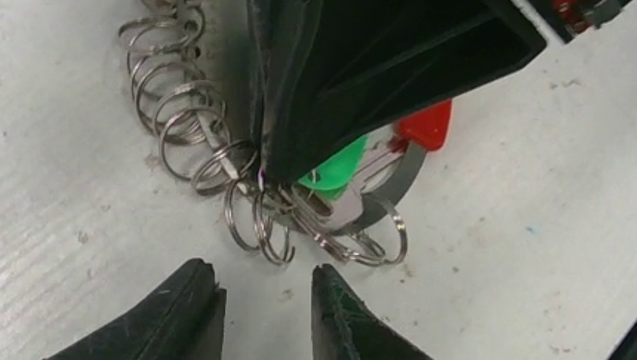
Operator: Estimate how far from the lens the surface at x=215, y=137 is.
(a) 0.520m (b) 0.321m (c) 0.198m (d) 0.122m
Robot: (c) 0.198m
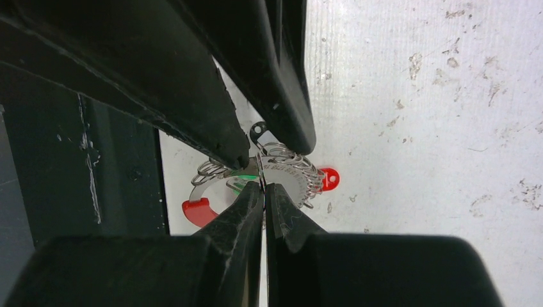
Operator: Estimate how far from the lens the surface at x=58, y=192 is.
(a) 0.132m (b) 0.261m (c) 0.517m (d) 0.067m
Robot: (b) 0.261m
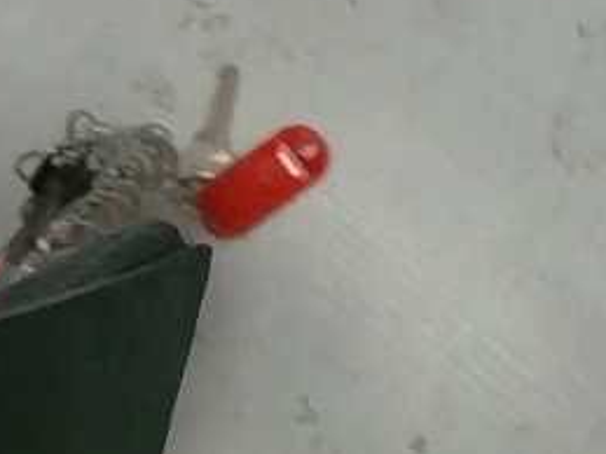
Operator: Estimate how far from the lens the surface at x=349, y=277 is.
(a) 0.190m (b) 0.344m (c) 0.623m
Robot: (b) 0.344m
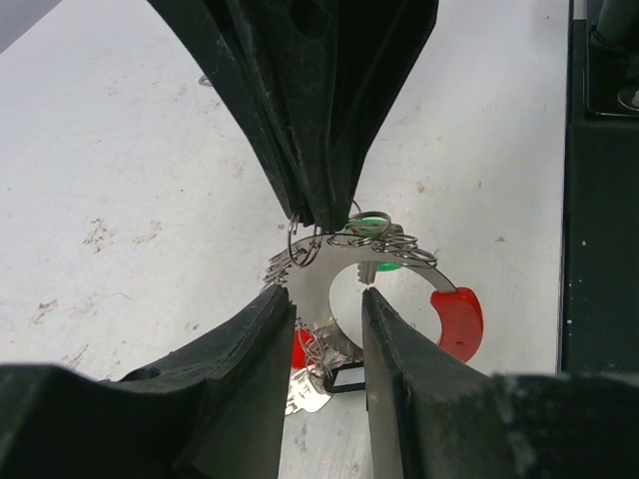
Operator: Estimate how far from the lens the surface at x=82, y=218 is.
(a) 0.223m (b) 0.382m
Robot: (b) 0.382m
